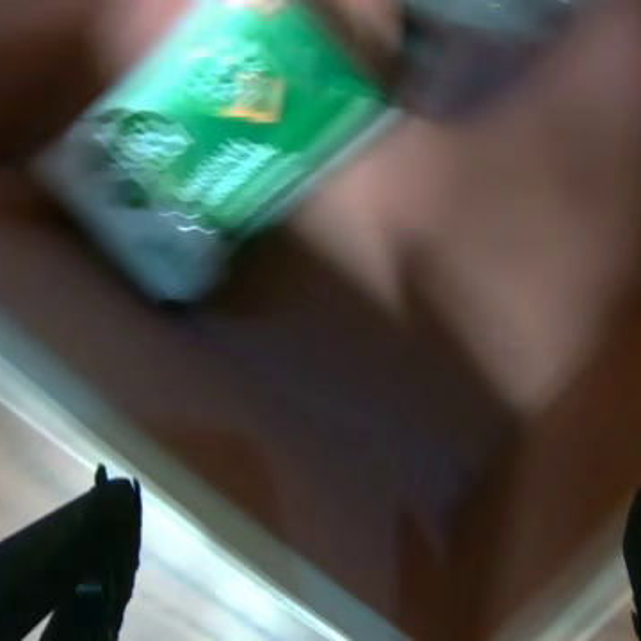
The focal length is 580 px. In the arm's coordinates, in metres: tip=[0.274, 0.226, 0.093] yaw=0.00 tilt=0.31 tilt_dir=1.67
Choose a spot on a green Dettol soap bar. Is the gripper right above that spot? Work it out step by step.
Green Dettol soap bar: at (250, 105)
Going straight down, the gripper lands at: (391, 381)
Offset right in the picture ≈ -0.040 m
Offset up in the picture ≈ 0.085 m
Picture right, in the arm's axes = (cos(yaw), sin(yaw)) = (cos(0.00), sin(0.00)) = (1.000, 0.000)
Picture up, in the arm's axes = (-sin(yaw), cos(yaw)) = (0.000, 1.000)
Move = offset right × picture right + offset up × picture up = -0.040 × (1.000, 0.000) + 0.085 × (0.000, 1.000) = (-0.040, 0.085) m
New position = tip + move = (0.274, 0.226) + (-0.040, 0.085) = (0.234, 0.311) m
Distance to move = √((-0.040)² + 0.085²) = 0.094 m
Lined up (within 0.02 m)? 0.094 ≥ 0.02, so no
